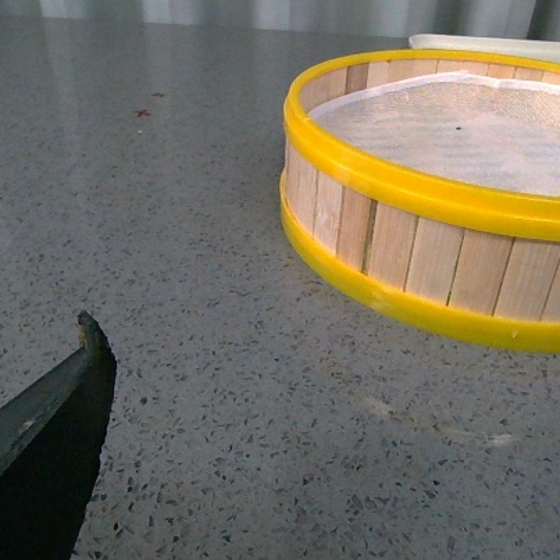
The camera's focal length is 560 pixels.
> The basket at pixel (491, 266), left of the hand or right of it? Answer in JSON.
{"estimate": "right"}
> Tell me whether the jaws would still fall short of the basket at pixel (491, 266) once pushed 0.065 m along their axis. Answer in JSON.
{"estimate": true}
